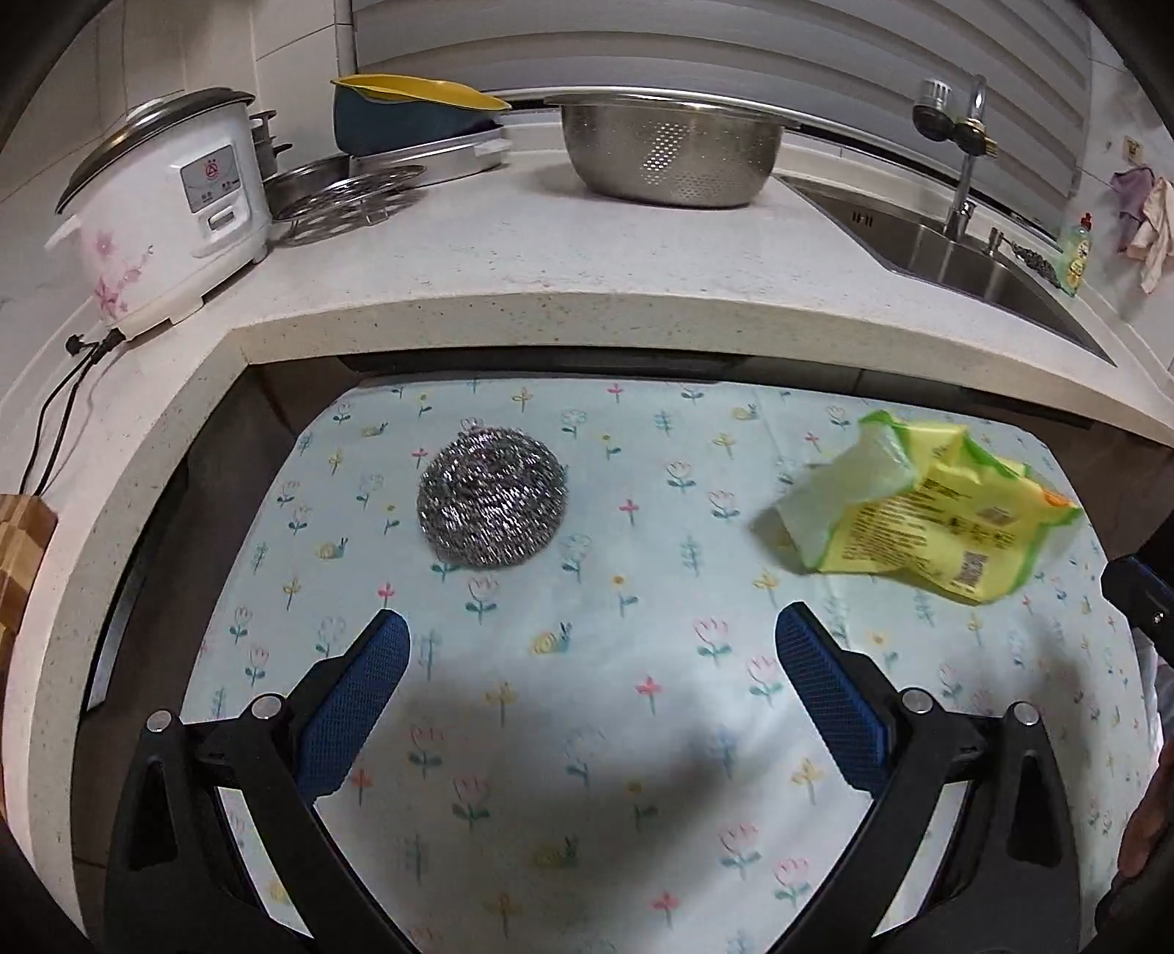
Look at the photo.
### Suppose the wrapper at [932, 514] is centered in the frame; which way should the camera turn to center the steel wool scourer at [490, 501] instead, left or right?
left

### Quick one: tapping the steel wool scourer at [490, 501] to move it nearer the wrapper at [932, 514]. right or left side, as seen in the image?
left

